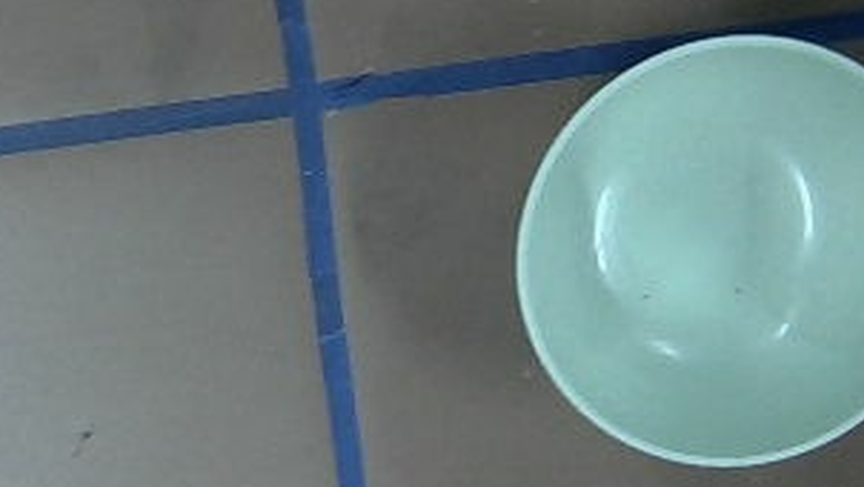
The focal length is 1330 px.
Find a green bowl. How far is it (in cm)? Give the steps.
Position in the image: (739, 227)
Edges: (736, 38), (736, 462)
Size in the image = 462 - 38 = 424 px
Physical size: about 13.4 cm
Depth = focal length * physical size / size in the image = 1330 * 13.4 / 424 = 42.0 cm
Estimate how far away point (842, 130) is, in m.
0.428
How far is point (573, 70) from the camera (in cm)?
45.9
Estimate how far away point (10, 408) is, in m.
0.483
